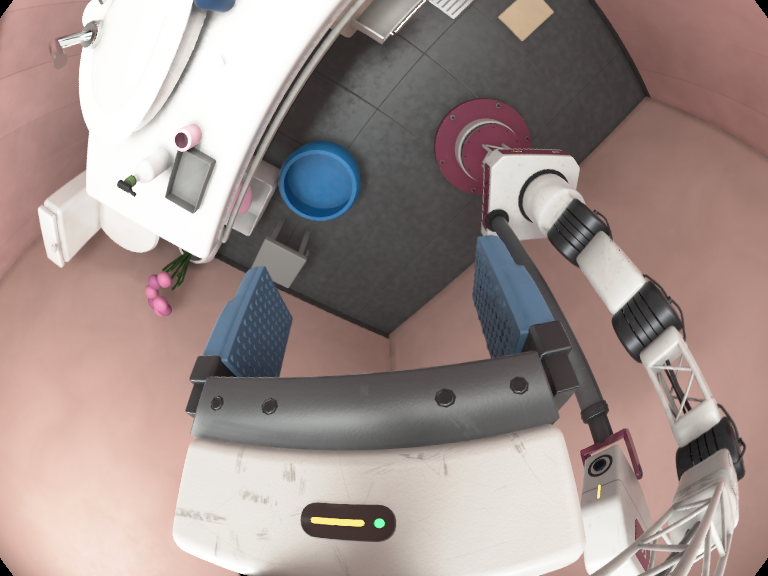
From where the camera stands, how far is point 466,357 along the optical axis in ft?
5.245

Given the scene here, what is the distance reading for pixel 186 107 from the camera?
472 millimetres

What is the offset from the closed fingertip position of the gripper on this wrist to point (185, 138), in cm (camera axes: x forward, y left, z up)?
(39.3, 50.0, 37.7)

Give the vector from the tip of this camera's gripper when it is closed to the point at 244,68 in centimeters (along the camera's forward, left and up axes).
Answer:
(30.6, 30.2, 48.1)

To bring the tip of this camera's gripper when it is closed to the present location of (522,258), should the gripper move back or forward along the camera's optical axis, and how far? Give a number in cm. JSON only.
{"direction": "forward", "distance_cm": 58.0}

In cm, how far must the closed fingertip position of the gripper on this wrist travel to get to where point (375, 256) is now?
175.1

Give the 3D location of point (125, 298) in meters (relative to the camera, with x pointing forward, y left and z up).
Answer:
(1.136, 1.473, -0.060)

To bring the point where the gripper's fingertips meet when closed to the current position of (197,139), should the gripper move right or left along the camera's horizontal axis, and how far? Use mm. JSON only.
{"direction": "left", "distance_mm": 447}

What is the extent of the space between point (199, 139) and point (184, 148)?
1.88 inches

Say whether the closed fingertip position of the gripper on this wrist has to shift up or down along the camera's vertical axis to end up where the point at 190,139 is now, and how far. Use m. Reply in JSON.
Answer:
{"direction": "up", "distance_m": 0.343}

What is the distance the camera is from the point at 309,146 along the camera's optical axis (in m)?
1.224

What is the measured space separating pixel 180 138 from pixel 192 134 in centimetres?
6.2

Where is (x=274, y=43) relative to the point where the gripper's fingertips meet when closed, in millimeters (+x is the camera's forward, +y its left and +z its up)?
(277, 227, 514)

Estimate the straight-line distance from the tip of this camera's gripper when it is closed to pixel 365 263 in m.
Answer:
1.787

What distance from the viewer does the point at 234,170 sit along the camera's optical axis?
618 millimetres

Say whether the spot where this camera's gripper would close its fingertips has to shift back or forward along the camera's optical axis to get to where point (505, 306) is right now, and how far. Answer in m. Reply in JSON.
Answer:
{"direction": "back", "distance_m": 0.043}

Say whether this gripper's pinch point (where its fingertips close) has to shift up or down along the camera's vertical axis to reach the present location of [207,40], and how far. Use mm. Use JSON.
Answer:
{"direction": "up", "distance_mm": 551}

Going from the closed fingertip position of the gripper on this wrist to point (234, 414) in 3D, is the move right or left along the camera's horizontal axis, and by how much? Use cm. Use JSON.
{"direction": "left", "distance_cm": 3.4}

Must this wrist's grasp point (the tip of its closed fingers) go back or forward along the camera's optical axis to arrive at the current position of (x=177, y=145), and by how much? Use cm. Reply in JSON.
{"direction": "forward", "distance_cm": 36.8}

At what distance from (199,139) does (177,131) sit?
66mm
